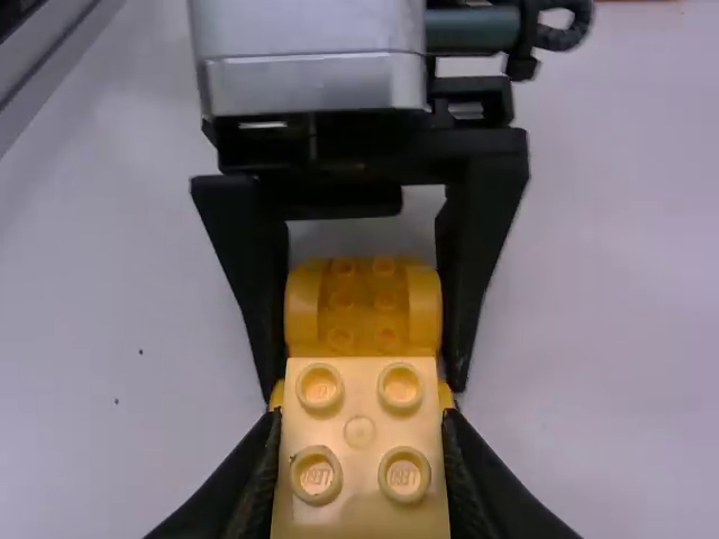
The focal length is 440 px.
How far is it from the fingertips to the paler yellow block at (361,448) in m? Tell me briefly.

Approximately 0.011 m.

